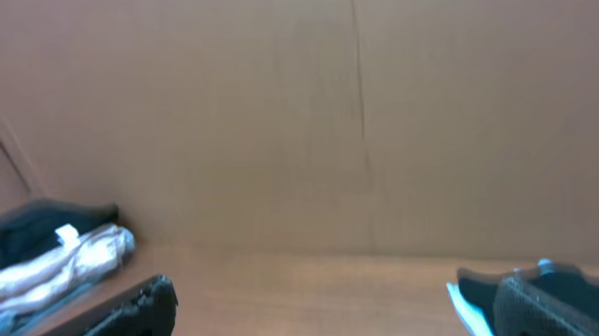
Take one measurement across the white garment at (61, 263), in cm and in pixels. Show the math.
Actual size ~ 8.3 cm
Edge pixels: (55, 249), (73, 288)
Size in the image = sqrt((73 - 55)**2 + (288 - 249)**2) = 43 px
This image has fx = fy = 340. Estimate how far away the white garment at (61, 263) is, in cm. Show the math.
Distance from the camera = focal length * actual size / size in the image = 340 * 8.3 / 43 = 65.6 cm
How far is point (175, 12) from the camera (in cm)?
57.8
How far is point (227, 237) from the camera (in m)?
0.775
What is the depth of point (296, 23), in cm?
54.5
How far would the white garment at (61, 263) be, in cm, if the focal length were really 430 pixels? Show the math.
Distance from the camera = focal length * actual size / size in the image = 430 * 8.3 / 43 = 83.0 cm
